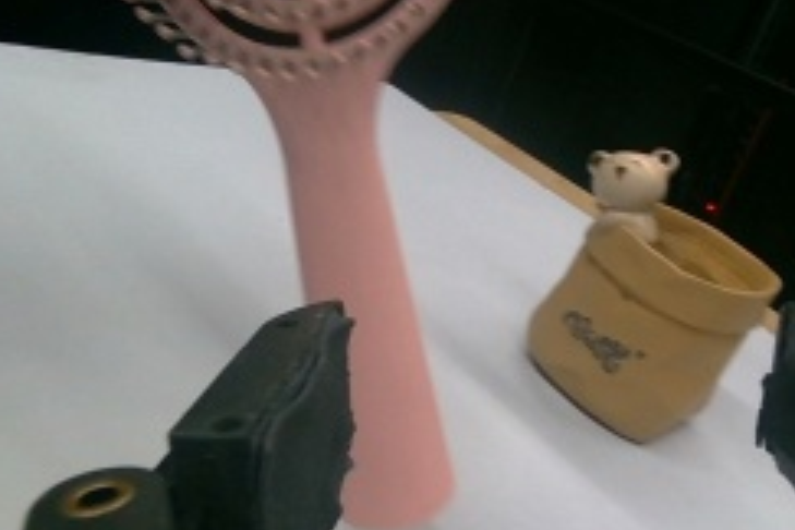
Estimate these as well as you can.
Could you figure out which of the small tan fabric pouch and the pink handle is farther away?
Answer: The small tan fabric pouch.
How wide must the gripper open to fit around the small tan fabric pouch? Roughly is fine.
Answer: 73 millimetres.
